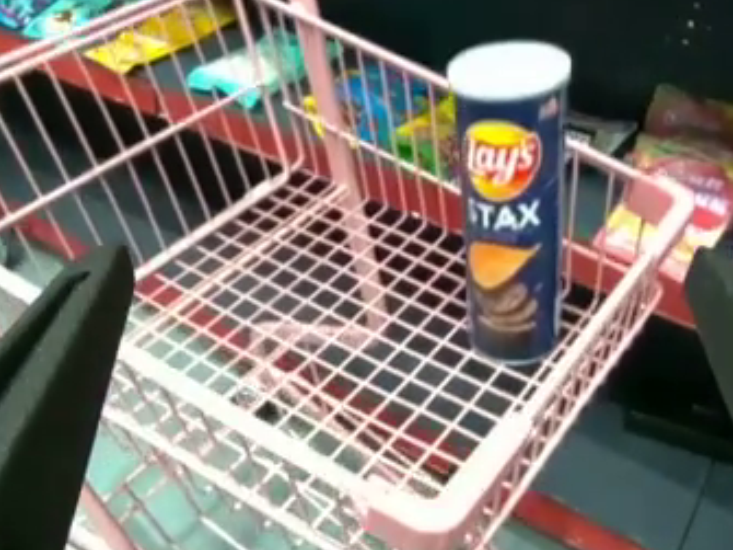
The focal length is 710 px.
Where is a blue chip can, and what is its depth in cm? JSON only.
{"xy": [508, 202], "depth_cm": 41.4}
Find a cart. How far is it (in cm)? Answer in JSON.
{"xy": [423, 518], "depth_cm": 29.0}
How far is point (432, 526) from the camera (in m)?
0.288
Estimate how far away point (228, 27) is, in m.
1.106
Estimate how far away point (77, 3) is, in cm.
114.0
